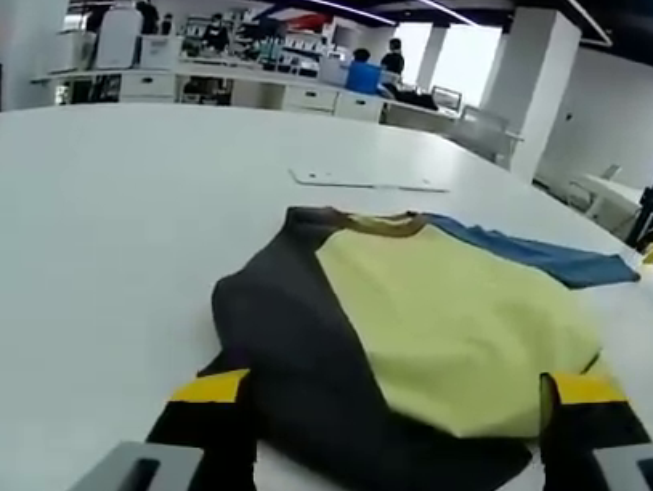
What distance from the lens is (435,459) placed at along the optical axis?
0.153 metres

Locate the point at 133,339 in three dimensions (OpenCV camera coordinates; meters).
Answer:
(-0.138, 0.065, 0.204)

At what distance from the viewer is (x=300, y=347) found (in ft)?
0.659

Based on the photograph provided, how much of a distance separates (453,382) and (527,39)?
4.664 metres

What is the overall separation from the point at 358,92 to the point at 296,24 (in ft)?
14.684

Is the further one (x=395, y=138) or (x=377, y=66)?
(x=377, y=66)

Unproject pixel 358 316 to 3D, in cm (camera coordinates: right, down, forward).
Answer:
(2.3, 5.4, 25.3)

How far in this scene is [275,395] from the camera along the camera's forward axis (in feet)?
0.551

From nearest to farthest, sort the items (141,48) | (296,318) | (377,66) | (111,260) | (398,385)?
(398,385), (296,318), (111,260), (141,48), (377,66)

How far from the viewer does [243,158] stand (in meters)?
0.554

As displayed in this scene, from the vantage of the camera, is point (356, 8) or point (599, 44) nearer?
point (599, 44)

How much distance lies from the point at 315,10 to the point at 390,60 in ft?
9.280

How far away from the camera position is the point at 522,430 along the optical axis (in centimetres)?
16.0

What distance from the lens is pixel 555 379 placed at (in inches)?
3.43

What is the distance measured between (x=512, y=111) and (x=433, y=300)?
14.097 ft

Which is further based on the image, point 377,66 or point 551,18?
point 551,18

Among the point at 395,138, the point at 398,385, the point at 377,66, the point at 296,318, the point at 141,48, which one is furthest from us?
the point at 377,66

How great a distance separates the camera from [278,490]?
138mm

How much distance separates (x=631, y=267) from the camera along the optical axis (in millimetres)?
456

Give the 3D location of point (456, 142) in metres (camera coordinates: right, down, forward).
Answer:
(1.145, -0.938, 2.781)

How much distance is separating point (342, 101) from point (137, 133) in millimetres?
1988

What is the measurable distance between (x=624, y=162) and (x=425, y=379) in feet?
16.103

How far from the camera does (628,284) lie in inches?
15.38
